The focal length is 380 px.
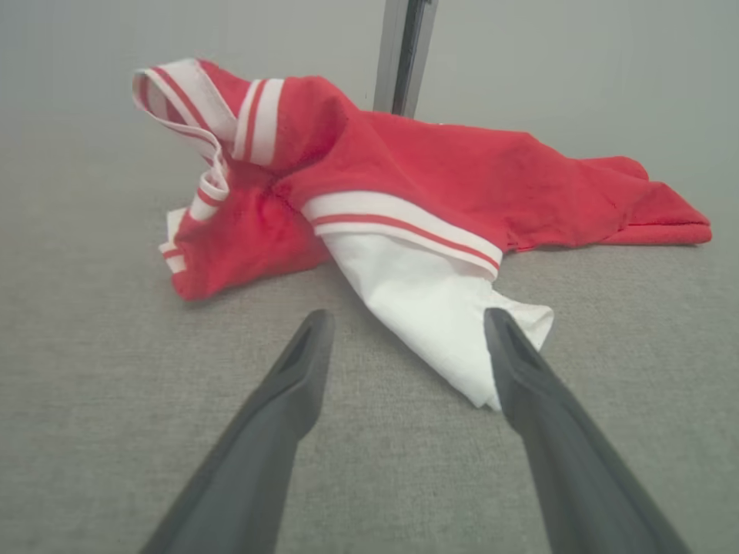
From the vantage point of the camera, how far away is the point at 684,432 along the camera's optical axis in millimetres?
157

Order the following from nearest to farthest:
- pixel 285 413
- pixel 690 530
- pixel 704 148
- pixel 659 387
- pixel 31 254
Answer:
pixel 285 413, pixel 690 530, pixel 659 387, pixel 31 254, pixel 704 148

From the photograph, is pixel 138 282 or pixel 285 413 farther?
pixel 138 282

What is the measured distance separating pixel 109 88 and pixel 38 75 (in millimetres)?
93

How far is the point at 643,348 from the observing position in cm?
19.2

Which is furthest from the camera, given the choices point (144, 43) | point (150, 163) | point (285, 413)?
point (144, 43)

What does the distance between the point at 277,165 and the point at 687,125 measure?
2.705 feet

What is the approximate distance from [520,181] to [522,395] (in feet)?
0.626

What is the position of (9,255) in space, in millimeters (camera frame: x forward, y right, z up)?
(201, -177, 10)

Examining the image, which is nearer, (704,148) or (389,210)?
(389,210)

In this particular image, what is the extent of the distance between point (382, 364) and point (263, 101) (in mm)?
132

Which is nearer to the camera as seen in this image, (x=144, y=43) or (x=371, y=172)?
(x=371, y=172)

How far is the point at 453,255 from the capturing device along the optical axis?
18.8 cm

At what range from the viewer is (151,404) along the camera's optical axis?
0.149 metres

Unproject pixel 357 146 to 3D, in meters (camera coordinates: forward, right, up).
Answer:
(0.177, -0.005, 0.059)

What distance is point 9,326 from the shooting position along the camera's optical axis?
0.553 feet

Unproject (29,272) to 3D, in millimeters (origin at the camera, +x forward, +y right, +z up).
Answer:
(193, -161, 2)

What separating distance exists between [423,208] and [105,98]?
627 millimetres

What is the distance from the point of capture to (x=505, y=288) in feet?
0.720

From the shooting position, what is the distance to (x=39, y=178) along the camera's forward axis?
0.261 m

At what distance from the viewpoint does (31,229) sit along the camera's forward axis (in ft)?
0.716

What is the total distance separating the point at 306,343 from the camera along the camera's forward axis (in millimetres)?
92

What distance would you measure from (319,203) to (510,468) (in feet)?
0.452
